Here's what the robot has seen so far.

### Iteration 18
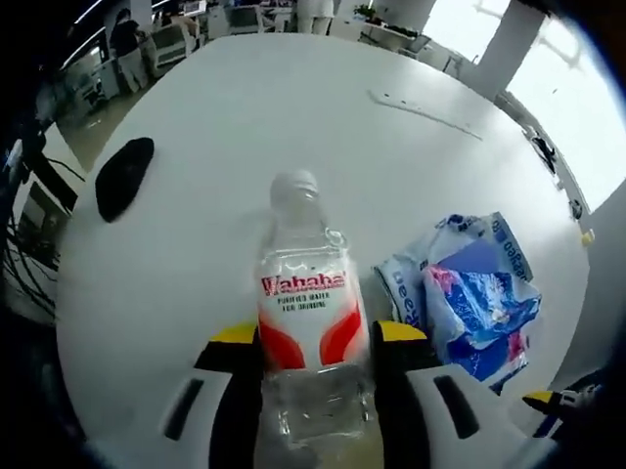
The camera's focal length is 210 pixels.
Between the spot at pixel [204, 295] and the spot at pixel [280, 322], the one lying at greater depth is the spot at pixel [204, 295].
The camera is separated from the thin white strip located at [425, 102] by thirty-three centimetres.

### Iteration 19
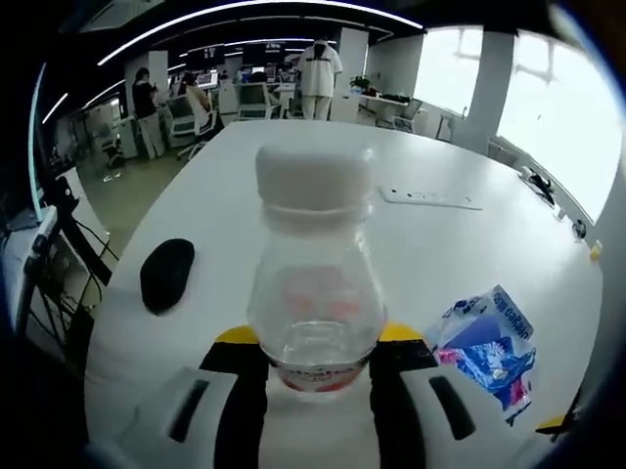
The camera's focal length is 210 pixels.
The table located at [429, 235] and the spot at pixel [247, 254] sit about twenty-eight centimetres from each other.
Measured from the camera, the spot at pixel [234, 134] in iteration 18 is nineteen centimetres away.
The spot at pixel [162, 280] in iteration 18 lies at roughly twelve centimetres from the camera.
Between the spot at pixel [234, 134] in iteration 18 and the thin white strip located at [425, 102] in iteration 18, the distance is thirty-eight centimetres.
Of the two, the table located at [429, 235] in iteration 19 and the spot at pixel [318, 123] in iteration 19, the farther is the spot at pixel [318, 123] in iteration 19.
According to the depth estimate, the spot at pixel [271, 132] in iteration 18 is twenty centimetres from the camera.
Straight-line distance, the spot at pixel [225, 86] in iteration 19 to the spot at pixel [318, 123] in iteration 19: four hundred fifty-one centimetres.
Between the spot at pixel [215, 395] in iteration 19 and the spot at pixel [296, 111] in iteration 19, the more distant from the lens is the spot at pixel [296, 111] in iteration 19.
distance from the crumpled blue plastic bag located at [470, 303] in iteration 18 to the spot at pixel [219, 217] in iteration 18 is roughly twenty centimetres
